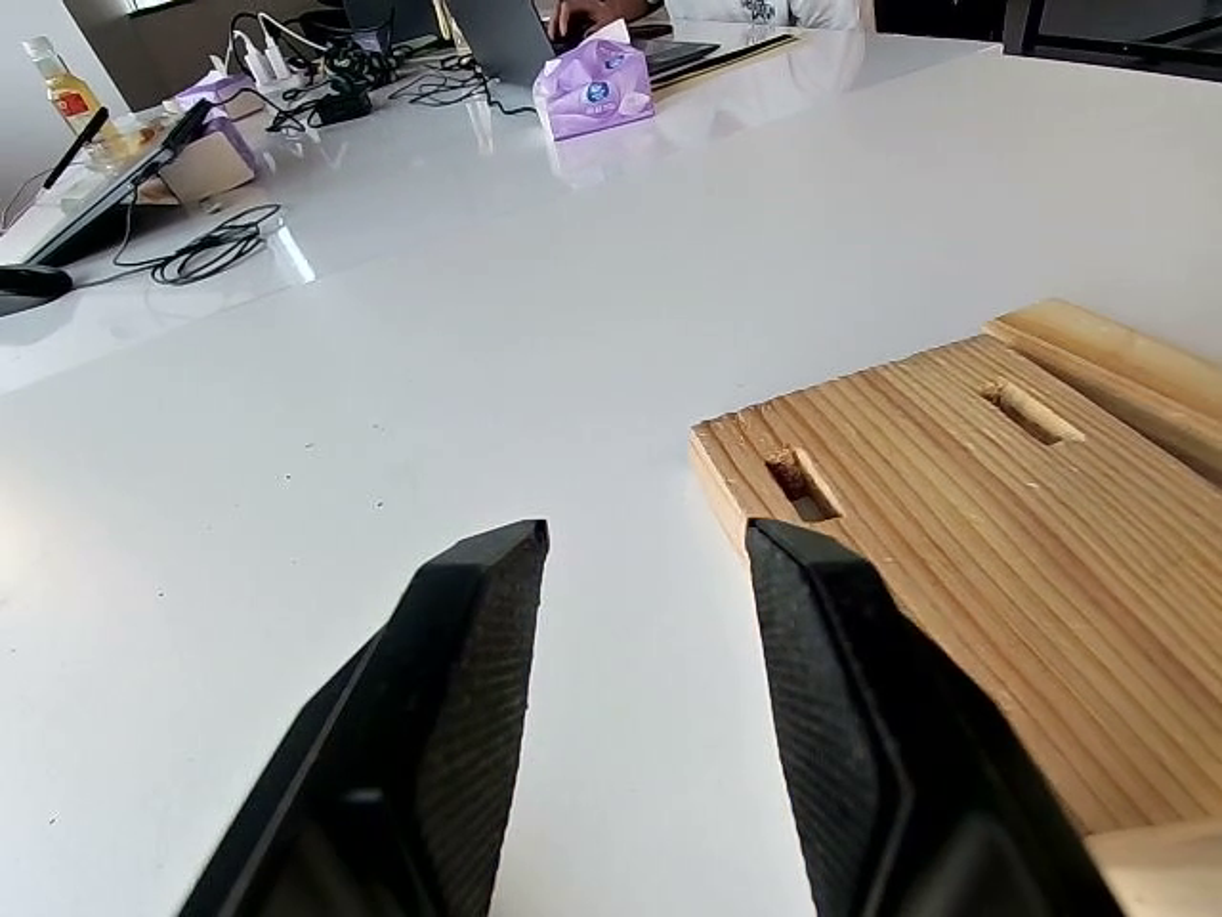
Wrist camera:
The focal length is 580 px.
In this photo, which way should my eyes move to go from the purple tissue pack to the mouse, right or left?

left

Is it correct to say that the bottle at (69, 94) sits farther from the camera than the purple tissue pack?

yes

With only leftward moves allowed in the camera's view, which of the purple tissue pack or the mouse should be moved to close the gap between them?

the purple tissue pack

If a sensor reports each object's distance from the lens in meters, which reading would be higher, the purple tissue pack or the bottle at (69, 94)?

the bottle

